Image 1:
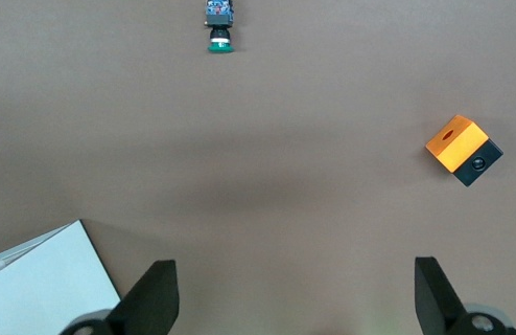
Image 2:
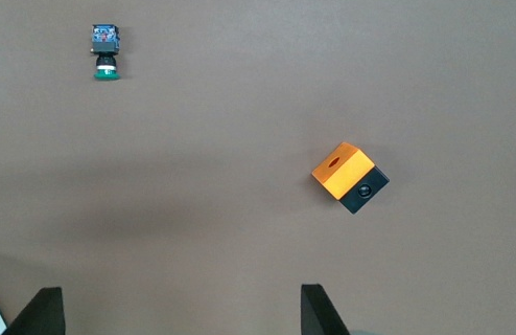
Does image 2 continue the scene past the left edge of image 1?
no
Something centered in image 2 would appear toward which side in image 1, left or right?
right
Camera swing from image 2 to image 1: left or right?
left
